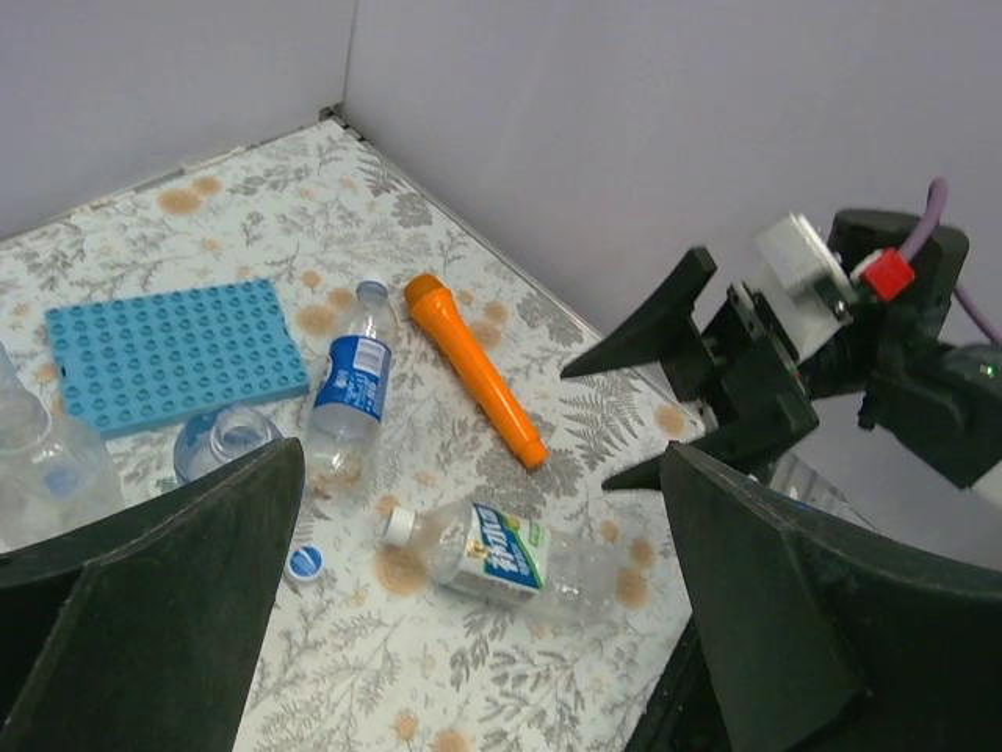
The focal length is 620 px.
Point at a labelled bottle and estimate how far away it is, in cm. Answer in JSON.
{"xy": [498, 556], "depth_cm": 48.5}
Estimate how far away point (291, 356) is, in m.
0.571
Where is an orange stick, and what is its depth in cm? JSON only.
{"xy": [429, 298], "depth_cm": 63.4}
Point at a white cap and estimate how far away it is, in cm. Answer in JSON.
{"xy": [398, 528], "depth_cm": 49.0}
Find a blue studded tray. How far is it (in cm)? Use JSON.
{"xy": [151, 361], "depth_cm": 52.0}
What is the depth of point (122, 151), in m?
0.616
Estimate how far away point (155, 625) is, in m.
0.085
